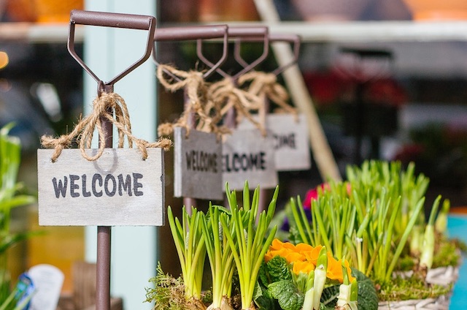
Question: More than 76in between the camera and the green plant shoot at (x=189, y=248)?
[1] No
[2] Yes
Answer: 1

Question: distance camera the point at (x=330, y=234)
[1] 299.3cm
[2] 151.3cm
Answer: 2

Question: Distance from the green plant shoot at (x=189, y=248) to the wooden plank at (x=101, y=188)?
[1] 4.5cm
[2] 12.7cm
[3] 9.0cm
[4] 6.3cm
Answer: 2

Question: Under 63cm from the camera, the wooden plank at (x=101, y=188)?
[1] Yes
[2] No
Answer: 2

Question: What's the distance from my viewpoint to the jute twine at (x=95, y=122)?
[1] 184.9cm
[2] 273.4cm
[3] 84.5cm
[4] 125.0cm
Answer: 4

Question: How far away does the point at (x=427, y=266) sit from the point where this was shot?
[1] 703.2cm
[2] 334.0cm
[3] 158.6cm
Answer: 3

